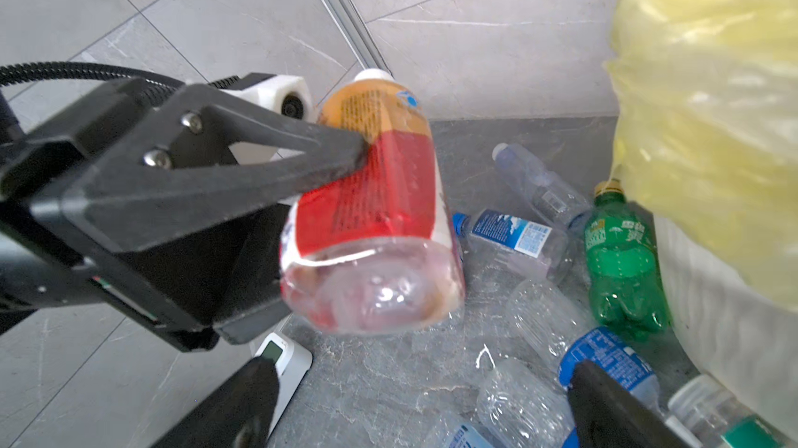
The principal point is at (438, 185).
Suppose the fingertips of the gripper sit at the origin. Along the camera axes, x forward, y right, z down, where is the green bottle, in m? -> (0.183, 0.183, 0.041)
